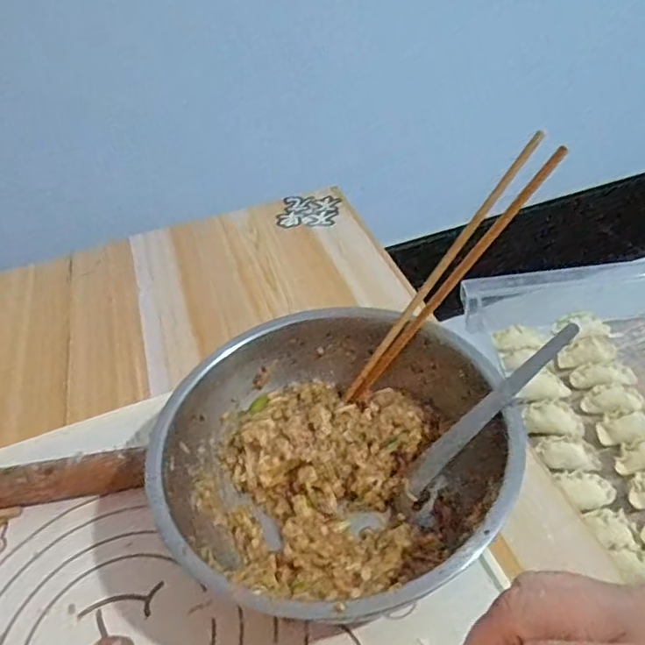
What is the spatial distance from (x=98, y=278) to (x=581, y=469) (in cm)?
53.8

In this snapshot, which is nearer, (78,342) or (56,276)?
(78,342)

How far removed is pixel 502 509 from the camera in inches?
12.30

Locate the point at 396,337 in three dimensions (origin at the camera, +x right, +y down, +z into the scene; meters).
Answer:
(0.056, 0.012, 0.443)

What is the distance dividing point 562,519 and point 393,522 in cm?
11.3

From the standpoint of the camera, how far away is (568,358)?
617mm

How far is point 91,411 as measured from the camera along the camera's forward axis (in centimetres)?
52.1

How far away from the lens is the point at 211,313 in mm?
596

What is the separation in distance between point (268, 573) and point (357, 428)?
12.0 cm

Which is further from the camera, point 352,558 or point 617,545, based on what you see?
point 617,545

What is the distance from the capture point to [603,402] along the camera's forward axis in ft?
1.839

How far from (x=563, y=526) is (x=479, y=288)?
12.46 inches

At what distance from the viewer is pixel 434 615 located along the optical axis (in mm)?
360

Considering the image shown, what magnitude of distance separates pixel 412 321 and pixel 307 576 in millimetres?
189

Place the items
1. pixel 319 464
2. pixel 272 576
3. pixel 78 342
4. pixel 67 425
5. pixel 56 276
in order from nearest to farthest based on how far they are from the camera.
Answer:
1. pixel 272 576
2. pixel 319 464
3. pixel 67 425
4. pixel 78 342
5. pixel 56 276

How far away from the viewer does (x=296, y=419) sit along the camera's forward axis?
43.4 cm

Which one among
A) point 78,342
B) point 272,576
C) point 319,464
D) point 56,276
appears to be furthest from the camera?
point 56,276

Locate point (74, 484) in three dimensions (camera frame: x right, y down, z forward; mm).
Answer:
(-185, 120, 438)

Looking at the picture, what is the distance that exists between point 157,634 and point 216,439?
132 mm

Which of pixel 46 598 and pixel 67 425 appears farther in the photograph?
pixel 67 425

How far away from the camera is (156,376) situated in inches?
21.57

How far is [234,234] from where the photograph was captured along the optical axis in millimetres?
713

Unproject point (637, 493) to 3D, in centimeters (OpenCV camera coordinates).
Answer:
(26.1, 14.2, 48.7)
